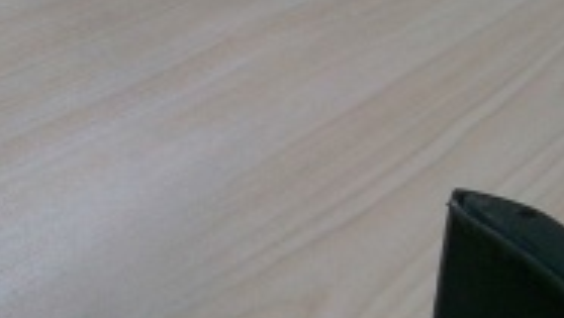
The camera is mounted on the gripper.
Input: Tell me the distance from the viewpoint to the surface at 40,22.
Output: 176 mm.
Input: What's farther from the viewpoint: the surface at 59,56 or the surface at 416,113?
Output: It's the surface at 416,113.
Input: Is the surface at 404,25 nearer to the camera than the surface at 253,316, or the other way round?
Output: The surface at 253,316 is the nearer one.
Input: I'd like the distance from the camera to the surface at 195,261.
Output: Looks like 157 mm.
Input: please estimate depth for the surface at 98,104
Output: Approximately 169 mm.
